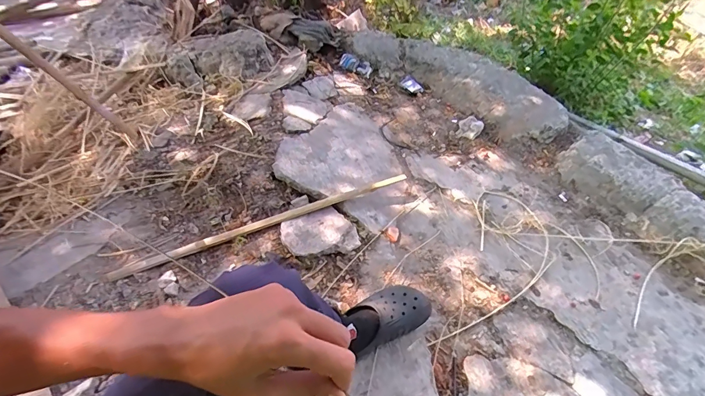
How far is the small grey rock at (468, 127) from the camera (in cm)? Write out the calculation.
Opposite edges: (458, 124), (484, 124)
Physical size ≈ 10.5 cm
Size in pixels = 484 - 458 = 26 px
Focal length ≈ 390 px
Distance from the camera = focal length × physical size / size in pixels = 390 × 10.5 / 26 = 157.5 cm
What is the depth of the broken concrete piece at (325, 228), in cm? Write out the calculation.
Opposite edges: (286, 247), (355, 225)
Physical size ≈ 21.2 cm
Size in pixels = √((355 - 286)² + (247 - 225)²) = 72 px
Distance from the camera = focal length × physical size / size in pixels = 390 × 21.2 / 72 = 114.8 cm
